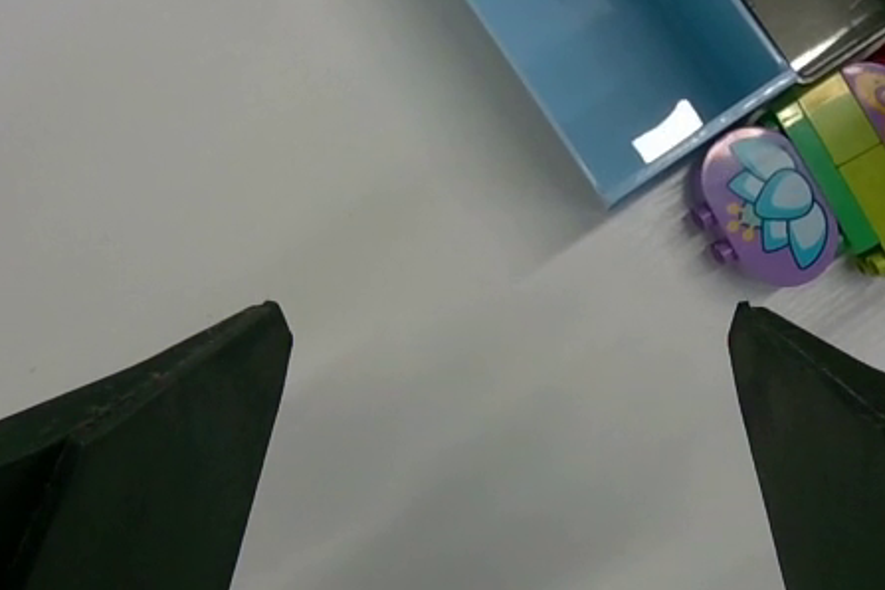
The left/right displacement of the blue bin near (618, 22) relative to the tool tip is 0.04 meters right.
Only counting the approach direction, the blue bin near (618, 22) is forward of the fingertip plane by 0.19 meters.
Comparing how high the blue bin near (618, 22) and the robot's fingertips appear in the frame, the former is higher.
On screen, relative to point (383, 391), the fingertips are higher.
